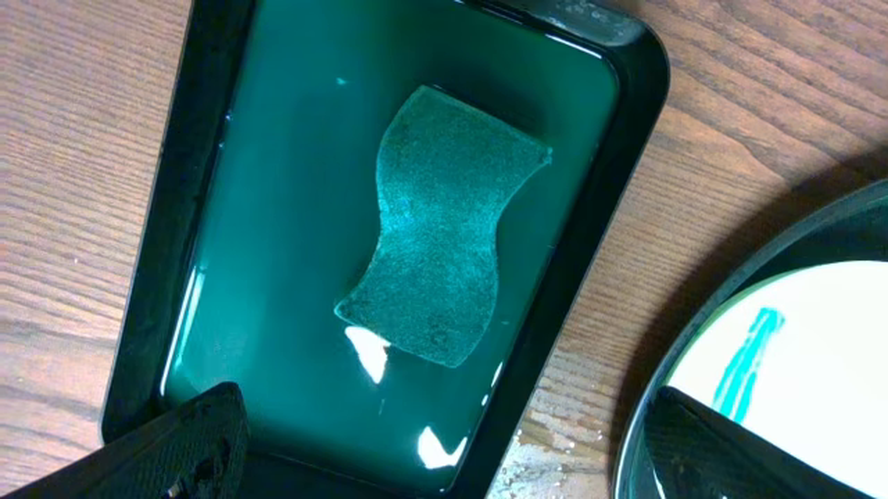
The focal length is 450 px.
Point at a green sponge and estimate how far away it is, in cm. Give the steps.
Location: (458, 160)
Edge pixels: (393, 343), (480, 111)
Size in the image = √((480 - 393)² + (343 - 111)²) = 248 px
Real size ≈ 11.4 cm
Depth = focal length · real size / size in the image = 450 · 11.4 / 248 = 20.7 cm
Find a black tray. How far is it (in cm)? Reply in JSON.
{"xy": [608, 33], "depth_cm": 19.2}
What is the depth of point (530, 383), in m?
0.223
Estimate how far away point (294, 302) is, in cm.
23.9
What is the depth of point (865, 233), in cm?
23.3
